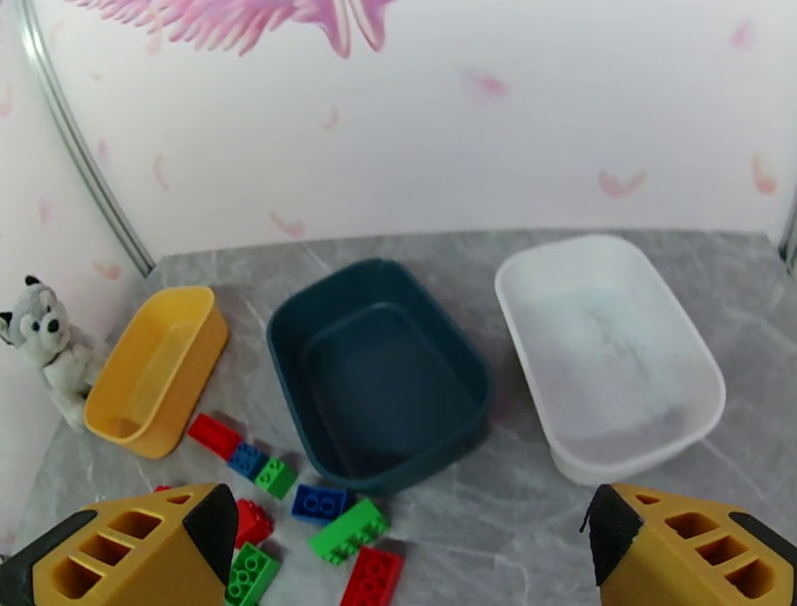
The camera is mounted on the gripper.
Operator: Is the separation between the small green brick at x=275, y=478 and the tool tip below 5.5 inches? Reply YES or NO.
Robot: NO
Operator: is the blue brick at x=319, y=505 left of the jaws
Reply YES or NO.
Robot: YES
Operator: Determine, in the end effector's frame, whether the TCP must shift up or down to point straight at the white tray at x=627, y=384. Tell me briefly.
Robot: It's down.
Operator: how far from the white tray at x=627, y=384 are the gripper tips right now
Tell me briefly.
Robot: My estimate: 13.1 inches.
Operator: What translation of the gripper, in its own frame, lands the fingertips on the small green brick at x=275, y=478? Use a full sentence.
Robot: Shift 4.8 inches to the left, 8.3 inches down and 6.9 inches forward.
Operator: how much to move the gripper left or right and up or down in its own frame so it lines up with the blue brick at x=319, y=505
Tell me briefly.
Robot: Shift 3.1 inches to the left and 8.6 inches down.
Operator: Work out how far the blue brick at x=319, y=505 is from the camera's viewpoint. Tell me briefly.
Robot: The depth is 12.8 inches.
